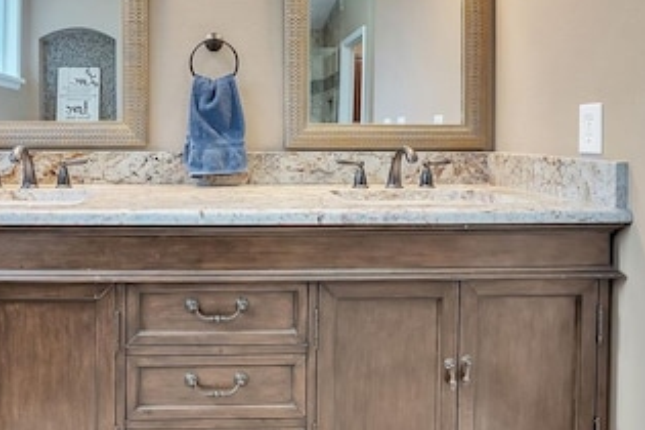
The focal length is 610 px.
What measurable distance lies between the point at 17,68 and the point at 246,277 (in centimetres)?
98

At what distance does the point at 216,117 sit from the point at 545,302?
0.94 m

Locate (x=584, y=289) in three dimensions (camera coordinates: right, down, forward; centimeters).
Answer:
(54, 15, 144)

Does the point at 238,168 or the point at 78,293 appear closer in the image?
the point at 78,293

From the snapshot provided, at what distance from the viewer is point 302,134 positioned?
182cm

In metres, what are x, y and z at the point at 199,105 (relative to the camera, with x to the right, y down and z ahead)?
(-0.36, -0.32, 1.70)

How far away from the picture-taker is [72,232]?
1.20 m

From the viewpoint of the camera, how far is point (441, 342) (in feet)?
4.55

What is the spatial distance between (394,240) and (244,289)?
330 mm

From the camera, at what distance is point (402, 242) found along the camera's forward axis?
1.34 meters

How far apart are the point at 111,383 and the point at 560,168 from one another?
115 centimetres

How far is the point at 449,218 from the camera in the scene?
133cm

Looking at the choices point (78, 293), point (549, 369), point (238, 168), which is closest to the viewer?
point (78, 293)

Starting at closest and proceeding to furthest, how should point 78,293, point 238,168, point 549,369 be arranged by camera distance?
point 78,293, point 549,369, point 238,168

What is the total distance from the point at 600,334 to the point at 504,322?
21 cm

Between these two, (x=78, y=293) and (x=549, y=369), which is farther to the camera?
(x=549, y=369)

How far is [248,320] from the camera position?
1303mm

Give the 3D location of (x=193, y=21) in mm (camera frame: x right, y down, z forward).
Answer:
(-385, -578, 1731)

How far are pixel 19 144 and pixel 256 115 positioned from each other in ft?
2.33

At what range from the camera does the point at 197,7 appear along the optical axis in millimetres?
1729

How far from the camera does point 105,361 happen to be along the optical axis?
1.24 meters

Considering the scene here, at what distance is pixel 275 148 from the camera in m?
1.84

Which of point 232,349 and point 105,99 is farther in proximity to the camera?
point 105,99
